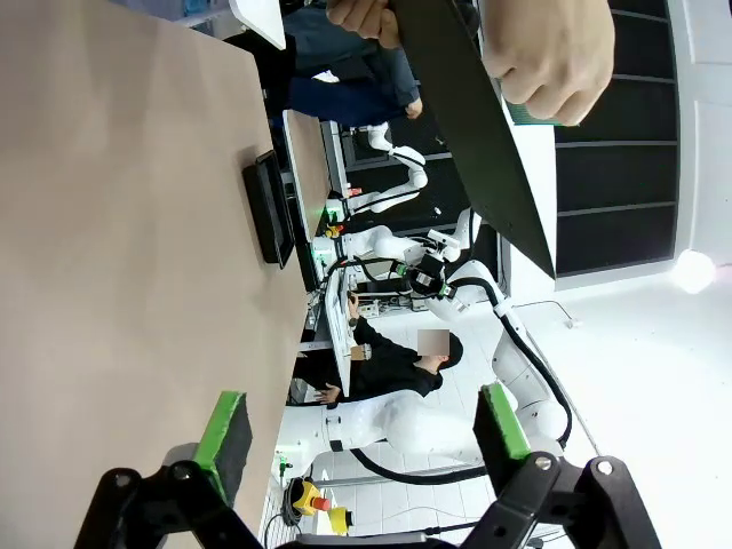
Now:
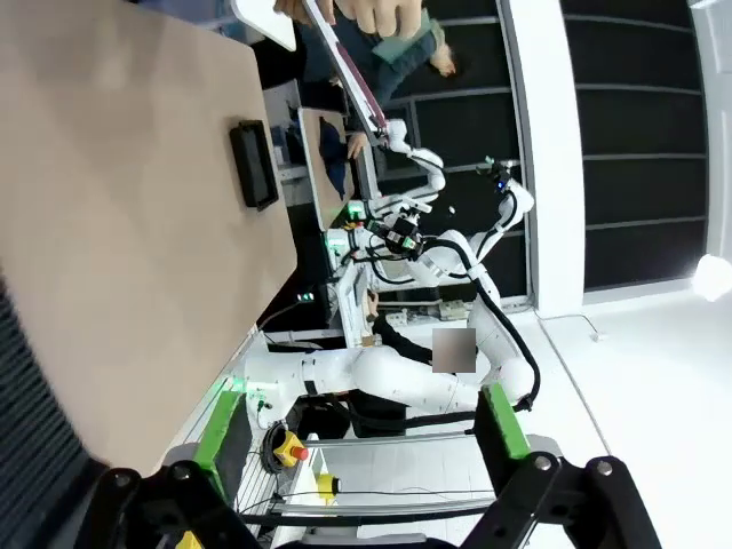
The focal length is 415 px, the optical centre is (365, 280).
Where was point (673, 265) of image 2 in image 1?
[644, 250]
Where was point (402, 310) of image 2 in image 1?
[373, 301]
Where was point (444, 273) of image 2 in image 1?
[466, 308]
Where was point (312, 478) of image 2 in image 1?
[327, 519]
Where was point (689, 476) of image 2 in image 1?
[672, 463]
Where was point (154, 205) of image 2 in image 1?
[179, 314]
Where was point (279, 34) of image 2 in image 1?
[270, 31]
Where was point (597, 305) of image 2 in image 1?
[569, 291]
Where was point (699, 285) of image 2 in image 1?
[680, 278]
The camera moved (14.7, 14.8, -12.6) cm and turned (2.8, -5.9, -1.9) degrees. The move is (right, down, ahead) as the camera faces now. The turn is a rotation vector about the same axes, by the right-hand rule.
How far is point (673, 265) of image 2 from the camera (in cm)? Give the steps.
In image 1: (644, 250)
Lens distortion: too large to triangulate
Depth ~ 457.9 cm
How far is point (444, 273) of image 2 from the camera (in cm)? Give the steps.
In image 1: (466, 308)
Lens distortion: small
Without the rotation = (466, 308) rotated by (-2.8, 5.9, 1.9) degrees = (512, 334)
Parallax in x = 512 - 444 = 68 px
Pixels from centre = 512 - 365 = 147 px
Depth = (focal length * move right - pixels from centre * move ahead) / parallax = (415 * 14.7 - 147 * (-12.6)) / 68 = (6100.5 - (-1852.2)) / 68 = 7952.7 / 68 = 117.0 cm
